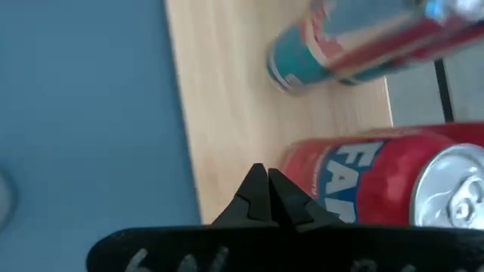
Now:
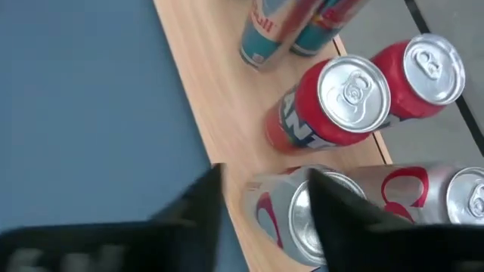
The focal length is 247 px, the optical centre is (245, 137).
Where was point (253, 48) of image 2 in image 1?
[291, 68]
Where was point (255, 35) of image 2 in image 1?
[303, 55]
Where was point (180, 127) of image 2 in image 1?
[167, 141]
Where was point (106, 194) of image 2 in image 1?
[49, 219]
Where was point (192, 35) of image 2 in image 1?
[206, 24]
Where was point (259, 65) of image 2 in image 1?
[290, 87]
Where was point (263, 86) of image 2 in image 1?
[288, 114]
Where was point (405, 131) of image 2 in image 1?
hidden
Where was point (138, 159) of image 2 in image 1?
[103, 177]
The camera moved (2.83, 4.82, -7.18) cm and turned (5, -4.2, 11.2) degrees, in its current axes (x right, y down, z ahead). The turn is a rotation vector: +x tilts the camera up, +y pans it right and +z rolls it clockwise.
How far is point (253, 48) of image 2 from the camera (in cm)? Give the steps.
Match in image 1: (291, 68)
Lens distortion: small
Corrected for the turn = (291, 68) rotated by (-5, 4.2, -11.2) degrees = (296, 81)
Disparity in x = 296 − 253 = 43 px
Pixels from centre = 296 − 245 = 51 px
Depth = (focal length × move right − pixels from centre × move ahead) / disparity = (247 × 2.83 − 51 × (-7.18)) / 43 = (699.01 − (-366.18)) / 43 = 1065.19 / 43 = 24.8 cm
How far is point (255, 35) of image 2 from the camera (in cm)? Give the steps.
Match in image 1: (303, 55)
Lens distortion: small
Corrected for the turn = (303, 55) rotated by (-5, 4.2, -11.2) degrees = (306, 66)
Disparity in x = 306 − 255 = 51 px
Pixels from centre = 306 − 245 = 61 px
Depth = (focal length × move right − pixels from centre × move ahead) / disparity = (247 × 2.83 − 61 × (-7.18)) / 51 = (699.01 − (-437.98)) / 51 = 1136.99 / 51 = 22.3 cm
